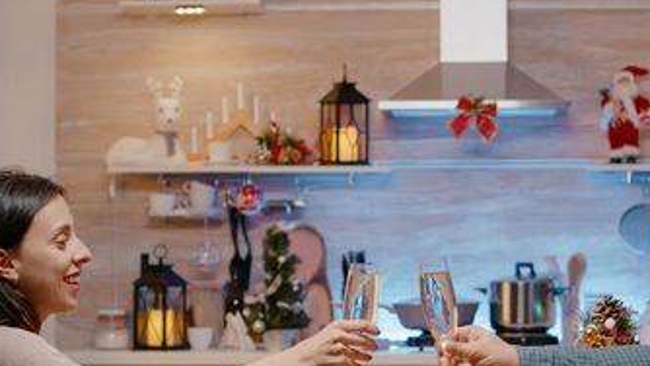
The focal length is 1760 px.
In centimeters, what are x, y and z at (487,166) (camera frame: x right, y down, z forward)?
(64, -6, 688)

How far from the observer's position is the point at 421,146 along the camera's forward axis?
22.7ft

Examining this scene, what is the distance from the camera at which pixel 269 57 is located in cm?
694

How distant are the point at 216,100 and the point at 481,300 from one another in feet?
4.28

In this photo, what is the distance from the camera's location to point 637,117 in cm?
672

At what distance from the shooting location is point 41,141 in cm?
702

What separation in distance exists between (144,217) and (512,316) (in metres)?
1.55

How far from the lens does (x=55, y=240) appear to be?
2.87 meters

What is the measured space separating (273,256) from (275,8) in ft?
3.30

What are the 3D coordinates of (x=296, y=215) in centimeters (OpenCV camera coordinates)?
(-11, 13, 695)

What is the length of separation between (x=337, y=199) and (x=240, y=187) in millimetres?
385

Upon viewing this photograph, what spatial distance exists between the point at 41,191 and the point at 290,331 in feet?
12.2

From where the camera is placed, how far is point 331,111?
6.84 meters

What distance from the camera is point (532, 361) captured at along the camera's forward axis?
287 centimetres

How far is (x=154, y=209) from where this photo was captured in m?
6.88

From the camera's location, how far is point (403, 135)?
6915mm

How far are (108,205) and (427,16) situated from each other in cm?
146

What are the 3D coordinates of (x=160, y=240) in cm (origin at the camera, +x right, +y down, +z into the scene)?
(-65, 23, 698)
